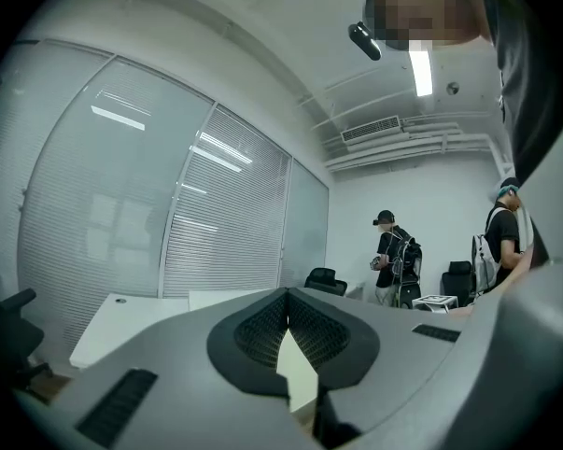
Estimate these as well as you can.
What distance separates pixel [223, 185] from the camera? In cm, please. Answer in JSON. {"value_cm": 105.1}
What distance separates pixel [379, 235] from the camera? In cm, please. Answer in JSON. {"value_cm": 180.1}
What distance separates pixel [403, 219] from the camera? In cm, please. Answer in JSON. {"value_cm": 164.0}
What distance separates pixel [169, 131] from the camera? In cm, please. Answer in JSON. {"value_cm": 71.8}
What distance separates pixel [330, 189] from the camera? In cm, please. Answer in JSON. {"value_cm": 238.7}
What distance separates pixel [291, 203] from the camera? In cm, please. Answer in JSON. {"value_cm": 162.7}
